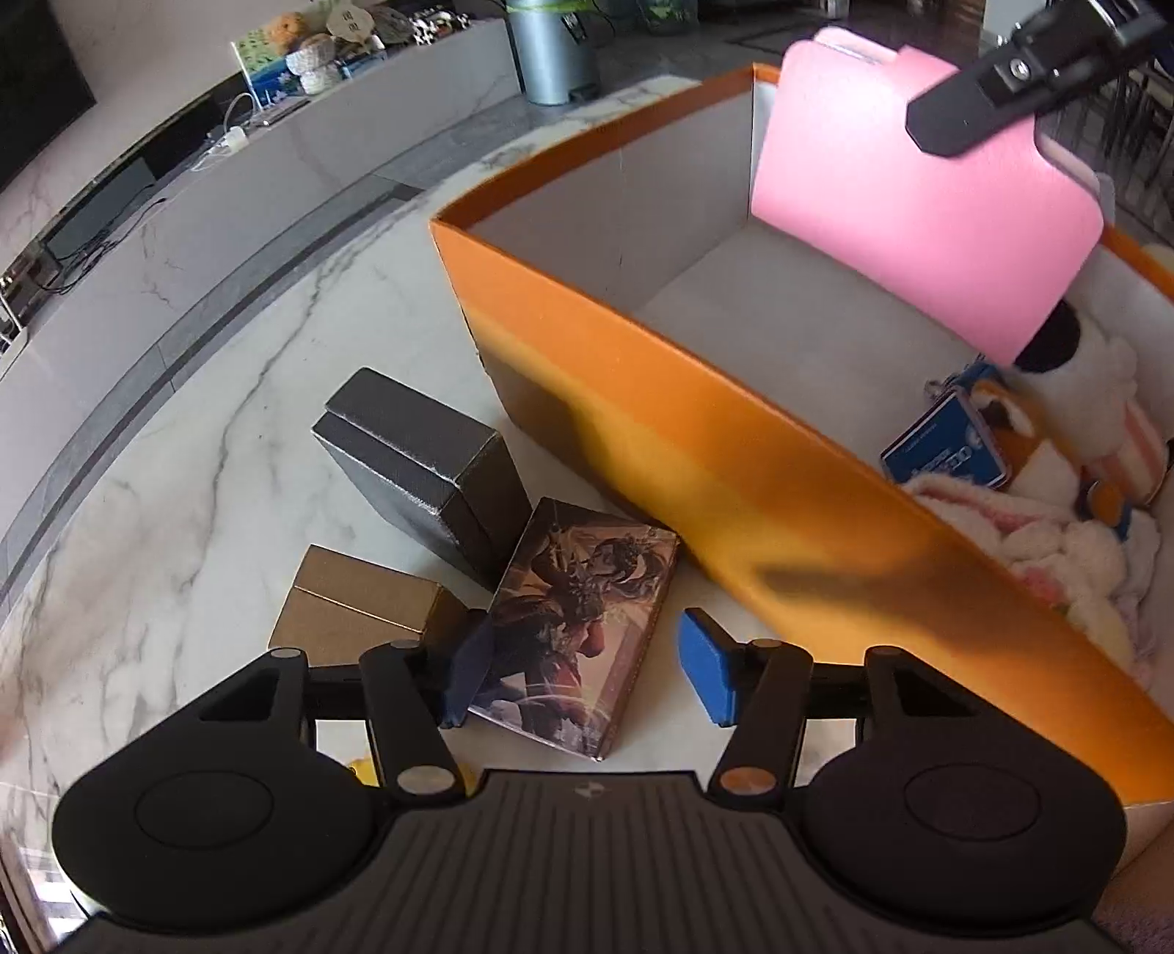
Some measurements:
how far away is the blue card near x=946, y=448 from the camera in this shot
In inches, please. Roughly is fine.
Looks like 7 in.
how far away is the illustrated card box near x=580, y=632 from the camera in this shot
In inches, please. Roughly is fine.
Looks like 7 in.
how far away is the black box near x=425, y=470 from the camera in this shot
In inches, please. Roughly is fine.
Looks like 6 in.
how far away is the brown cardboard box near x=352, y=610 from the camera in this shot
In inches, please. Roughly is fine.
Looks like 6 in.
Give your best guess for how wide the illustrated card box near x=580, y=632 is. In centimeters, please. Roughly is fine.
Around 6 cm across.
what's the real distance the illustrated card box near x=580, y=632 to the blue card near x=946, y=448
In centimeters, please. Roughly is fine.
roughly 15 cm
